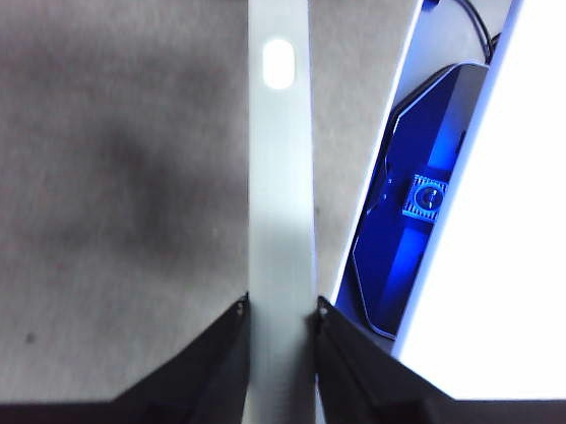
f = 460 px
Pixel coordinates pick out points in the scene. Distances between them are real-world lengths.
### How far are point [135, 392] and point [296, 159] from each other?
2.7 inches

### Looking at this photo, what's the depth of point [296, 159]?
4.8 inches

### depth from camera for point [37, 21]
10.1 inches

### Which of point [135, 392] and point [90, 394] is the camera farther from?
Point [90, 394]

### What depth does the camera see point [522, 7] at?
9.4 inches

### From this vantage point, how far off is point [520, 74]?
9.3 inches

